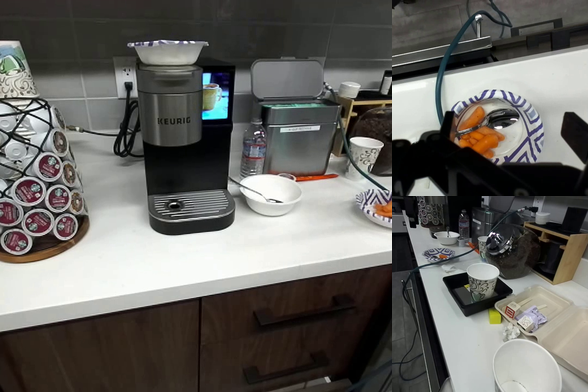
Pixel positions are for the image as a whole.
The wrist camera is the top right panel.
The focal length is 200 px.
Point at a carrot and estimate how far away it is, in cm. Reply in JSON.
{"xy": [474, 118], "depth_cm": 30.9}
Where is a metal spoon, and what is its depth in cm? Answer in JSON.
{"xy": [503, 118], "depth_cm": 31.1}
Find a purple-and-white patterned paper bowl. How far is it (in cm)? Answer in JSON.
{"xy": [536, 131], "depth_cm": 28.8}
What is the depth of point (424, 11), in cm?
109.7
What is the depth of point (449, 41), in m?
1.141
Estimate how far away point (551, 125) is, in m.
0.323
